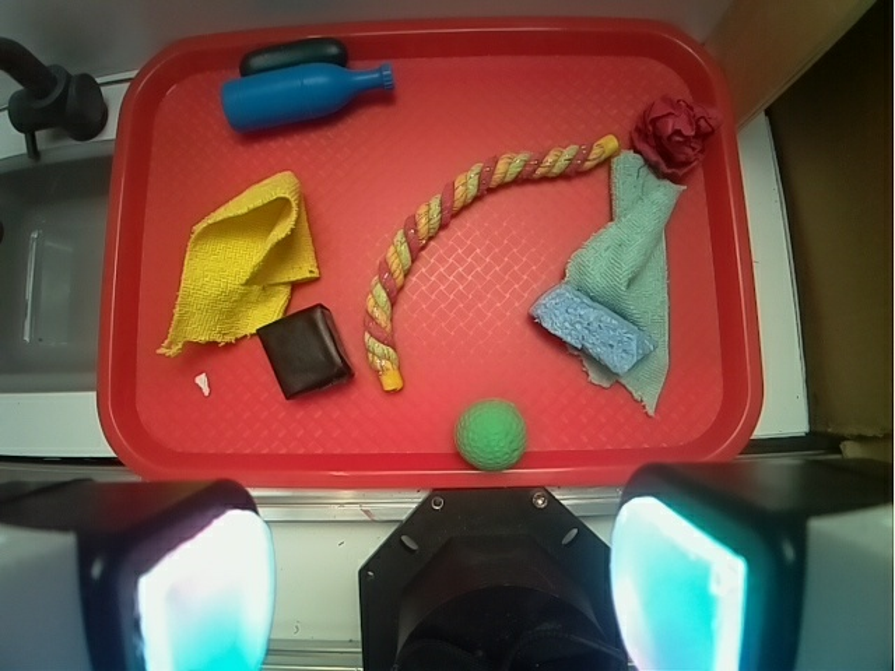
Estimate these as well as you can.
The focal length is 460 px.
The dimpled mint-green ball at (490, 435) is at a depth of 25 cm.
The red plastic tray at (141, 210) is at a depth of 30 cm.
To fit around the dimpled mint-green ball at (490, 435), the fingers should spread 4 cm.
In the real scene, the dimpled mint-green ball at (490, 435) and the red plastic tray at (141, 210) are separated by 27 cm, point to point.
